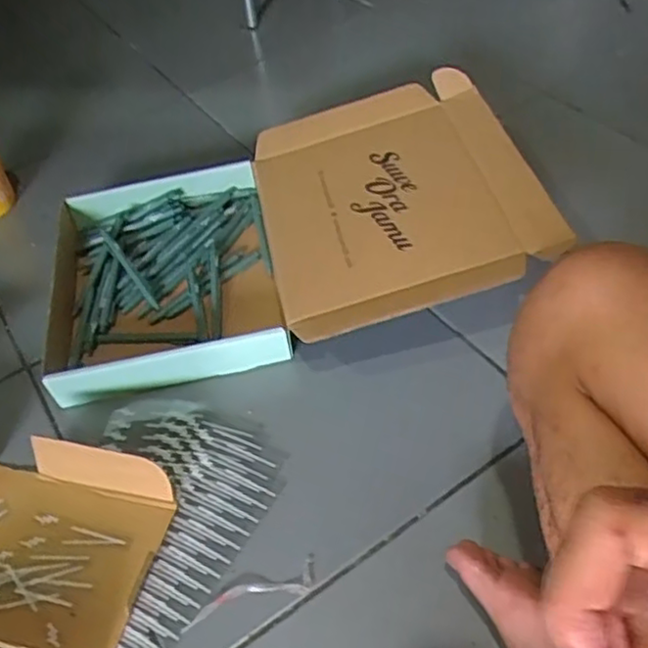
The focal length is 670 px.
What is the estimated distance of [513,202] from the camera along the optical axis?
70.5 centimetres

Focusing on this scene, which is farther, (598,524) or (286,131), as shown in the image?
(286,131)

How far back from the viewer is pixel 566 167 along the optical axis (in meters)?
0.918

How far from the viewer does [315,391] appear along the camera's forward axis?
700 mm

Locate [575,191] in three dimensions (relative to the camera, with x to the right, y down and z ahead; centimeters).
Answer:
(34.4, -18.2, 92.1)

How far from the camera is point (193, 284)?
2.561ft

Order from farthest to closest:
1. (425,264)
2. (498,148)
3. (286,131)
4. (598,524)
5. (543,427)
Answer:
(286,131)
(498,148)
(425,264)
(543,427)
(598,524)

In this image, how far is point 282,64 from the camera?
130.5cm

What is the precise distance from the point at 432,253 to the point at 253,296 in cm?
22.1

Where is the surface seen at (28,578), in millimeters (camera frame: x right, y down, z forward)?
(-260, 223, 591)

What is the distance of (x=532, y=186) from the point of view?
2.339ft

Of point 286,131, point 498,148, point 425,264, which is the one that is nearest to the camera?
point 425,264

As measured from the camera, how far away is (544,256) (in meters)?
0.654

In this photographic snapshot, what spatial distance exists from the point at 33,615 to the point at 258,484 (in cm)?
21.7

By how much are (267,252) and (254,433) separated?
0.769ft

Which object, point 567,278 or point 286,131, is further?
point 286,131

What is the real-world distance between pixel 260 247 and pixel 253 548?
36.8 cm

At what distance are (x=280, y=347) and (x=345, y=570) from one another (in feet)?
0.761

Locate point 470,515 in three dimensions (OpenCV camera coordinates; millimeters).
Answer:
(127, 166, 582)

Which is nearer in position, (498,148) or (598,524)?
(598,524)

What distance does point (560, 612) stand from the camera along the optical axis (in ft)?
0.592

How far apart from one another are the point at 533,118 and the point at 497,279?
0.390 metres

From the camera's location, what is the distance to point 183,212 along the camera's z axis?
33.60 inches
